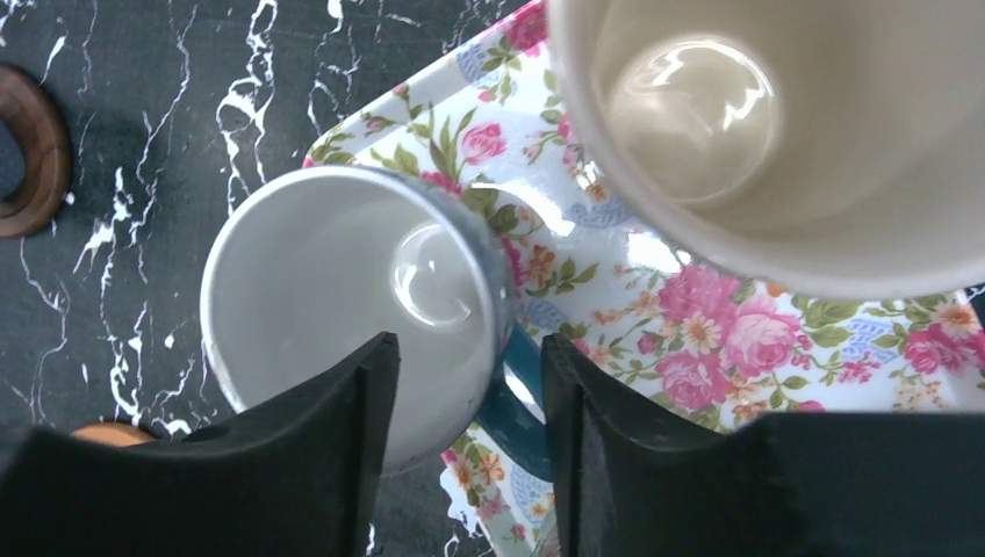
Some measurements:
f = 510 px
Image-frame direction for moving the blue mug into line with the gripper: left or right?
right

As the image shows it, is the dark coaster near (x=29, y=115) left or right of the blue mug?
left

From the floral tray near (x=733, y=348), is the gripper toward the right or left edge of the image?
left

